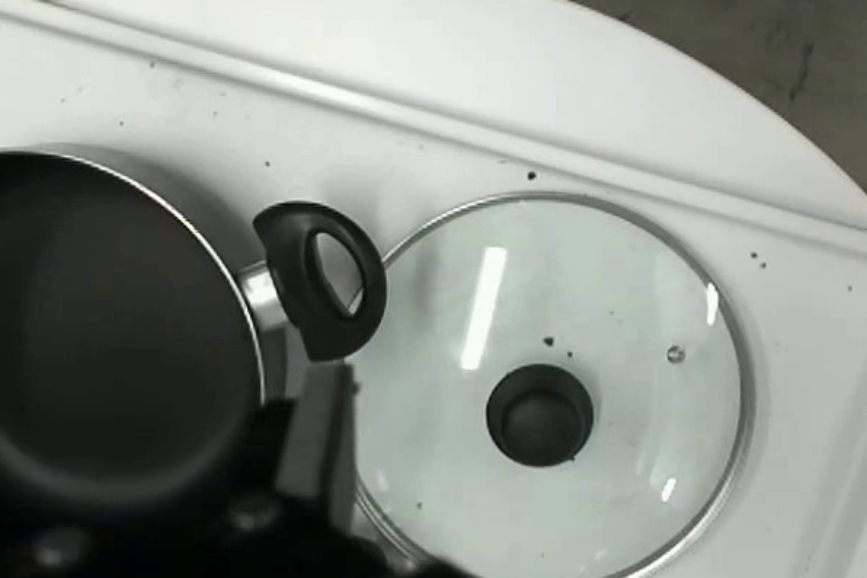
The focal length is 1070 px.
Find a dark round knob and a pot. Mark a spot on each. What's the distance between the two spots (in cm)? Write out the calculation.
Dark round knob: pixel (538, 411), depth ~ 60.6 cm
Pot: pixel (54, 306), depth ~ 65.7 cm
Difference across the image ~ 29.9 cm
Depth difference = 65.7 - 60.6 = 5.1 cm
Distance = sqrt(difference across the image**2 + depth difference**2) = sqrt(29.9**2 + 5.1**2) = 30.3 cm
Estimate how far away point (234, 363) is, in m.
0.654
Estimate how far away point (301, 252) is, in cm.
52.1
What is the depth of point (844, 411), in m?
0.621
